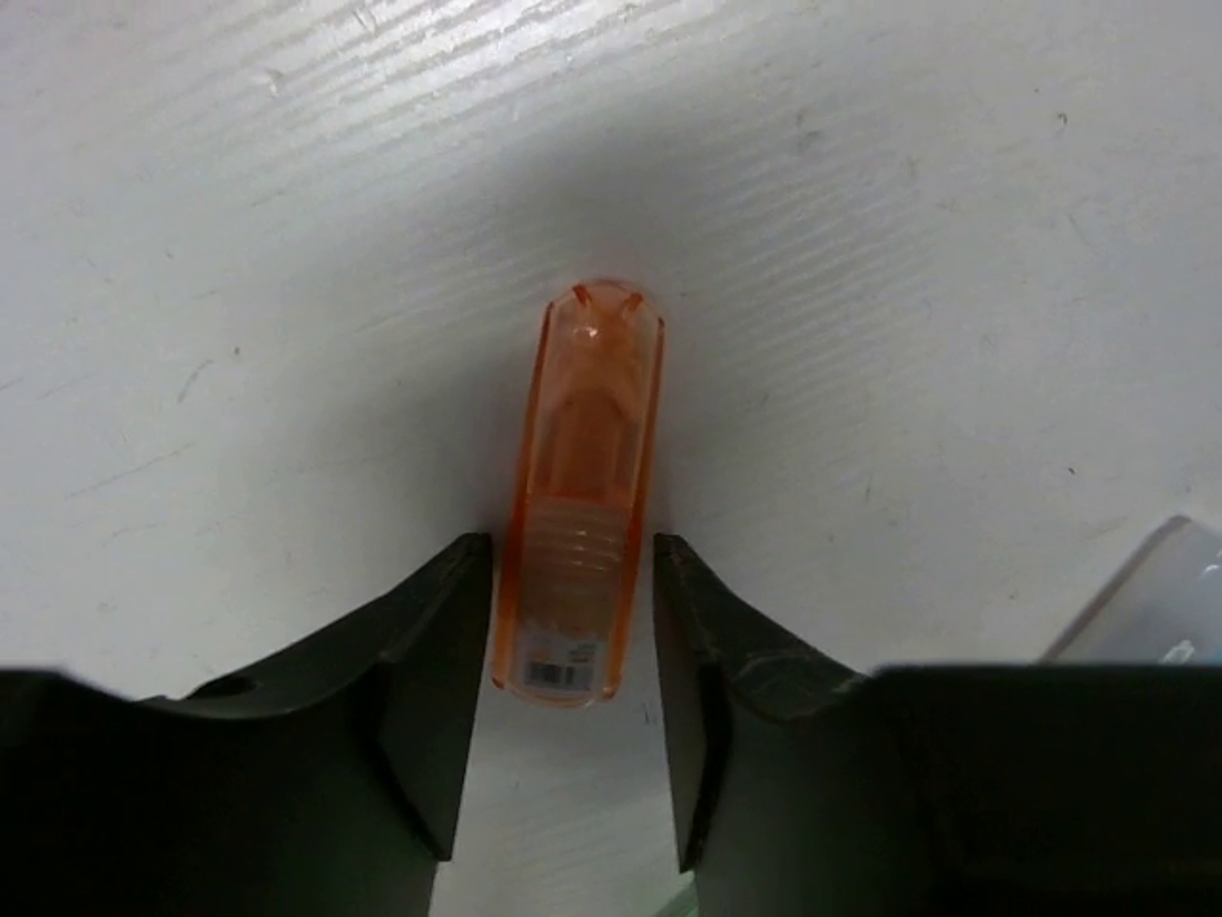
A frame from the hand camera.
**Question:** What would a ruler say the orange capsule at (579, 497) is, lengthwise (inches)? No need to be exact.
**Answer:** 3 inches.

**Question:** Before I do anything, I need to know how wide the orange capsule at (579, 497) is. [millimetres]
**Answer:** My estimate is 24 millimetres.

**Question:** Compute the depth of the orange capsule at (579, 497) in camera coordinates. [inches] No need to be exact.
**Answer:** Roughly 5 inches from the viewpoint.

